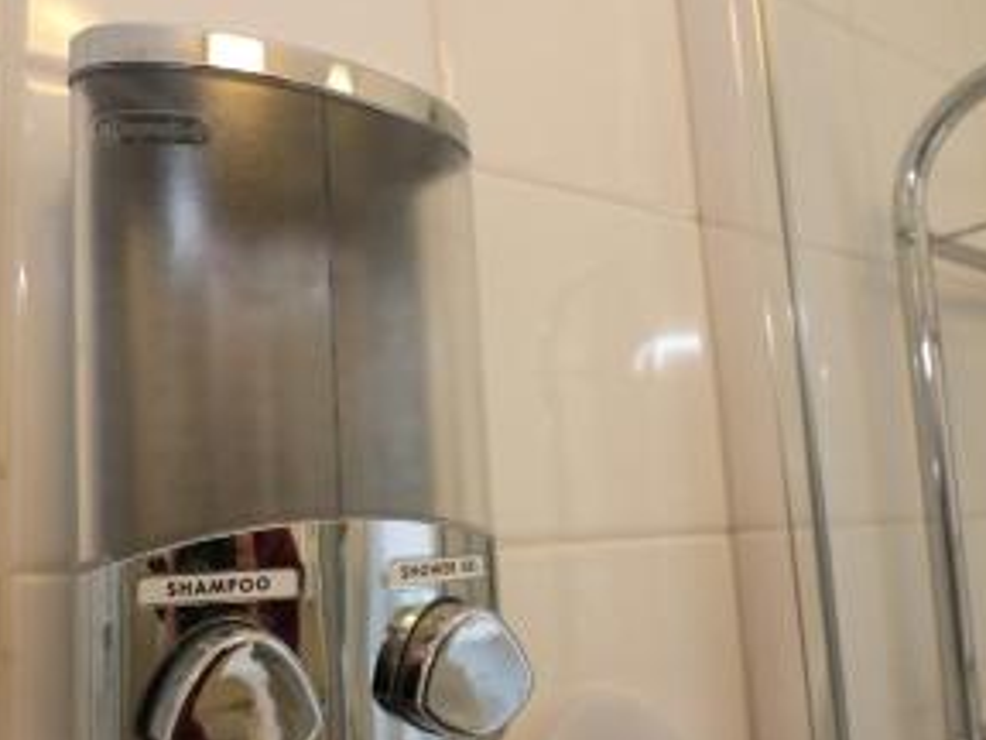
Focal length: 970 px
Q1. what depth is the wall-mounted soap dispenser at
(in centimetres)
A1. Estimated at 24.2 centimeters.

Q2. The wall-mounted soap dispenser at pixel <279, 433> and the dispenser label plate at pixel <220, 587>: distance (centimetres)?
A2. Roughly 4.1 centimeters.

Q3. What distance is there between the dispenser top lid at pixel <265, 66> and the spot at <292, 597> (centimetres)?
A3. Around 13.4 centimeters, point to point.

